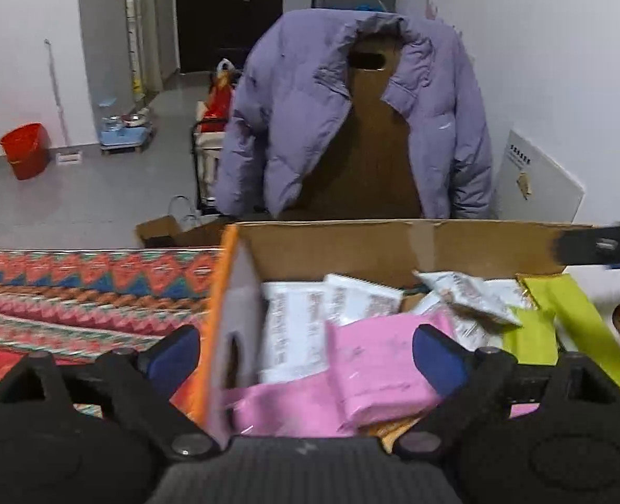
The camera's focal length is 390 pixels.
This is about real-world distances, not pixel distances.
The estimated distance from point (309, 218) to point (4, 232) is 172 centimeters.
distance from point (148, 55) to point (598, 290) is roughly 383 centimeters
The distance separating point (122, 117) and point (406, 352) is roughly 274 centimeters.
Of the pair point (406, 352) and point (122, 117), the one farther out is point (122, 117).
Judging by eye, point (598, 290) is 28 centimeters from the camera.
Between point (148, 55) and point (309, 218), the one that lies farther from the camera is point (148, 55).
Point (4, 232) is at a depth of 160 centimeters.
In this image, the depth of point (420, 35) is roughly 76 centimeters.
